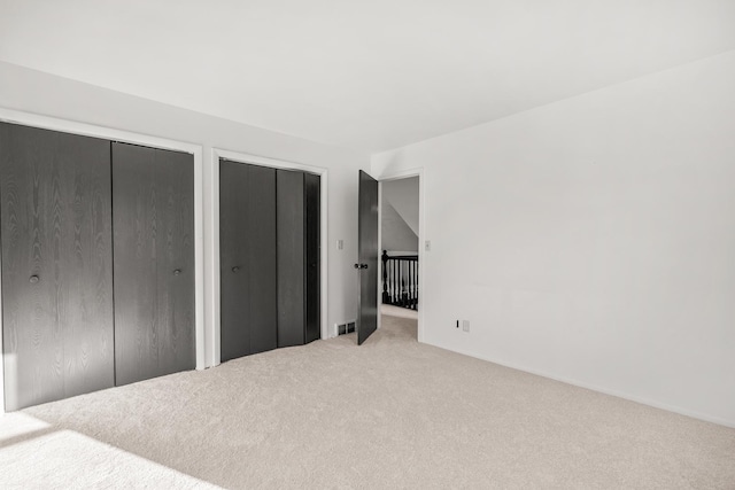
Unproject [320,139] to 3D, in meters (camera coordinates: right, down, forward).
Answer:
(-0.52, -1.18, 3.86)

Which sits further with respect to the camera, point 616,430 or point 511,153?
point 511,153

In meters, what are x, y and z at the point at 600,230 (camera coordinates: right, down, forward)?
(1.79, -0.11, 2.65)

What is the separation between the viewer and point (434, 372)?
3033mm

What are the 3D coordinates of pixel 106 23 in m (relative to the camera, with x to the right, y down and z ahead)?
(-1.39, -1.18, 1.83)

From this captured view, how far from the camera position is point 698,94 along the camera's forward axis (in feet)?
7.36

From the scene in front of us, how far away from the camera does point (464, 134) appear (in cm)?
354

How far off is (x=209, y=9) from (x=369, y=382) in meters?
2.64

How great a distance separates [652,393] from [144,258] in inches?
156

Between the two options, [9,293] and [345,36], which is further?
[9,293]

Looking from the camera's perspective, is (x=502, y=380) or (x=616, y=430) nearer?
(x=616, y=430)

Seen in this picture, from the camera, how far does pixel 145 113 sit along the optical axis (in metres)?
2.78

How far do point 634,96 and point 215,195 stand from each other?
11.2ft

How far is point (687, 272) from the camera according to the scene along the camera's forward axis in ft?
7.50

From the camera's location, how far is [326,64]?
225cm

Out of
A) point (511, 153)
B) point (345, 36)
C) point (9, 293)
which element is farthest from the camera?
point (511, 153)

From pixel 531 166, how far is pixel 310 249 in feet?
7.82

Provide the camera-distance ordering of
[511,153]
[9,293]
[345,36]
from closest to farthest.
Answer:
[345,36] < [9,293] < [511,153]

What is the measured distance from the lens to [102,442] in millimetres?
1963

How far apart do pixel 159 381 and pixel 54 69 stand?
237 centimetres

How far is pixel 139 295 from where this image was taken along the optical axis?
279 cm

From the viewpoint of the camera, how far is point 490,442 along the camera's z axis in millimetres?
1979

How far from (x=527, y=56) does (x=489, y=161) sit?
1264mm
